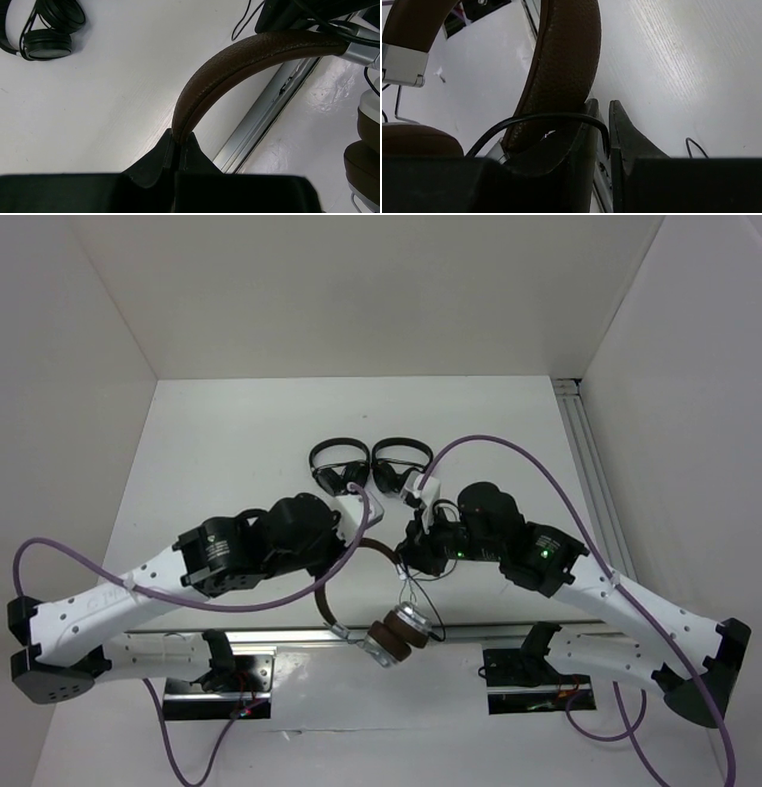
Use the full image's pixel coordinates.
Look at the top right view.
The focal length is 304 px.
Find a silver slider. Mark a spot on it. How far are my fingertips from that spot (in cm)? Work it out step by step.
Where the fingertips would meet: at (602, 106), depth ≈ 14.9 cm
Silver slider: at (396, 67), depth ≈ 19.2 cm
Forward = object depth - fingertip depth = 19.2 - 14.9 = 4.3 cm
Right of the fingertips ≈ -13.4 cm
Down from the fingertips ≈ -1.9 cm
Straight-line distance = √(forward² + right² + down²) = √(4.3² + (-13.4)² + (-1.9)²) = 14.2 cm
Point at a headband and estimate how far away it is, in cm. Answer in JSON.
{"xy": [563, 38], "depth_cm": 11.8}
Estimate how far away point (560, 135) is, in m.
0.096
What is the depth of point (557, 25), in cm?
11.6
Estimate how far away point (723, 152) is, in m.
0.337
